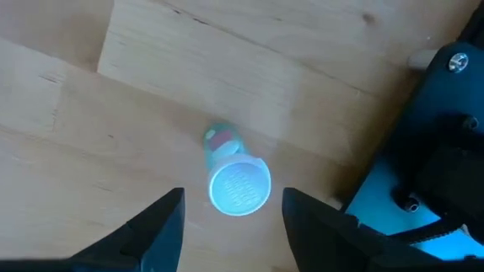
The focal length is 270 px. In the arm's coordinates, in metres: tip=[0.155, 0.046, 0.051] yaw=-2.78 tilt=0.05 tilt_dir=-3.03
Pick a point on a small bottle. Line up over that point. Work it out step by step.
Small bottle: at (239, 173)
Where the gripper would land: (238, 194)
Offset right in the picture ~ 0.000 m
Offset up in the picture ~ 0.011 m
Picture right, in the arm's axes = (cos(yaw), sin(yaw)) = (cos(-2.78), sin(-2.78)) = (-0.935, -0.354)
Picture up, in the arm's axes = (-sin(yaw), cos(yaw)) = (0.354, -0.935)
Move = offset right * picture right + offset up * picture up = 0.000 * (-0.935, -0.354) + 0.011 * (0.354, -0.935) = (0.004, -0.010) m
Goal = tip + move = (0.155, 0.046) + (0.004, -0.010) = (0.159, 0.036) m
Length of the move = sqrt(0.004**2 + (-0.010)**2) = 0.011 m
Lined up before the move (within 0.02 m)? 0.011 < 0.02, so yes
